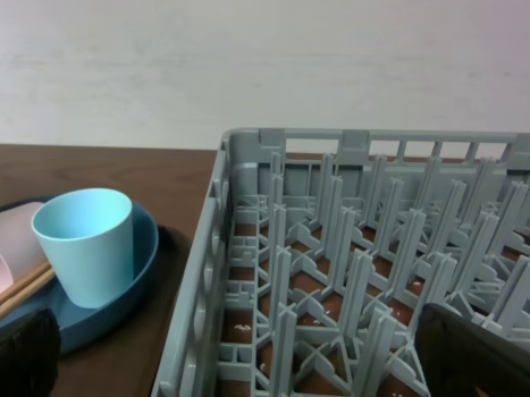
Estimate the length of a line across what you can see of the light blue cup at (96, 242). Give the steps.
Physical size ≈ 6.4 cm
Edge pixels: (51, 264), (132, 226)
Size in pixels = √((132 − 51)² + (264 − 226)²) = 89 px
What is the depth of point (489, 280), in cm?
30.9
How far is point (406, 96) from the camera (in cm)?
54.7
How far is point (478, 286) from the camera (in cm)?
29.9
